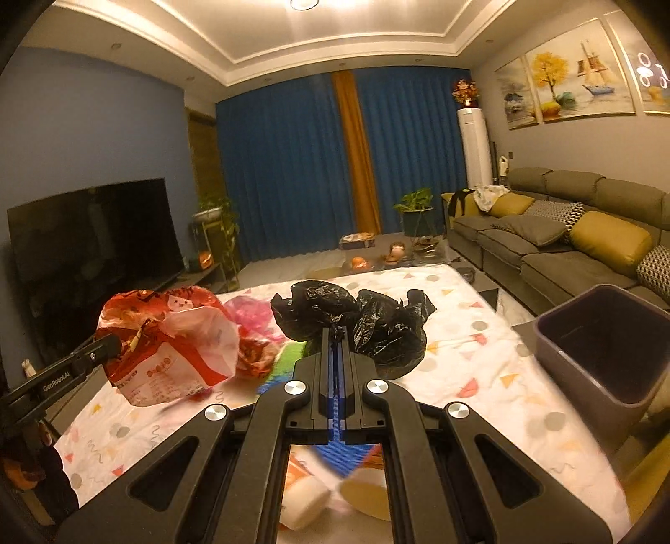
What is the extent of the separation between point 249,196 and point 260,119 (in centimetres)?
109.4

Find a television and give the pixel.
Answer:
(92, 237)

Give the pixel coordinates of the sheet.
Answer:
(482,364)

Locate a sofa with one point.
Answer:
[565,237]

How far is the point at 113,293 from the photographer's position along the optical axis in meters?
1.21

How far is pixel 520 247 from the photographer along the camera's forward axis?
137.5cm

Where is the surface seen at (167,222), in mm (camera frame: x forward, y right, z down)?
(1770, -1350, -414)

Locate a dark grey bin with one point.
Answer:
(606, 347)

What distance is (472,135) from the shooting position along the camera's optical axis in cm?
255.0

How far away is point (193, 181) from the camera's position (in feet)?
7.86

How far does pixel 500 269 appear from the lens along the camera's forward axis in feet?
5.20

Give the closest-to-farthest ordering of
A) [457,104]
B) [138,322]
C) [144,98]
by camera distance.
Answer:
1. [138,322]
2. [144,98]
3. [457,104]

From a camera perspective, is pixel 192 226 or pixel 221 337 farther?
pixel 192 226

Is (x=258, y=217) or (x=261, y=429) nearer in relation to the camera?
(x=261, y=429)

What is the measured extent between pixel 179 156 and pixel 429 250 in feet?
8.31

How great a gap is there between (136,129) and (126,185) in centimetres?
65.1

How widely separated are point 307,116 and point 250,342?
333.1cm

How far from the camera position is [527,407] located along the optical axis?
0.21 metres

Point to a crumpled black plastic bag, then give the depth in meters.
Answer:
[376,322], 0.138 meters

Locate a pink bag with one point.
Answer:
(251, 312)

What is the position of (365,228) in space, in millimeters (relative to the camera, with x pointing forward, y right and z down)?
(3334, 422, -587)

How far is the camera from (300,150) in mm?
3053

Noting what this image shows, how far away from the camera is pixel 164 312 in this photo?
20.1cm
